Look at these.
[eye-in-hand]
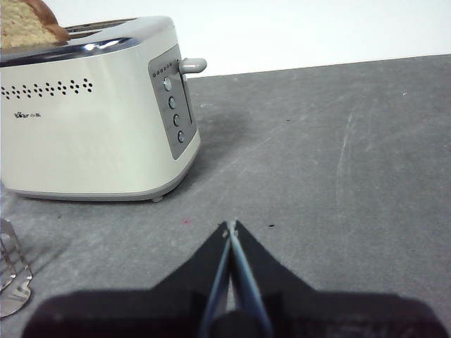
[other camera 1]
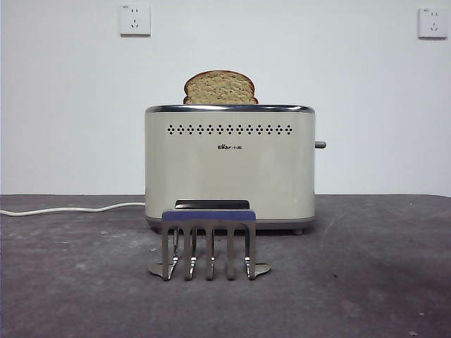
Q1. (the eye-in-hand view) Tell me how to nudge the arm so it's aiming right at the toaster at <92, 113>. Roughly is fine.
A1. left: 0.13m and up: 0.01m

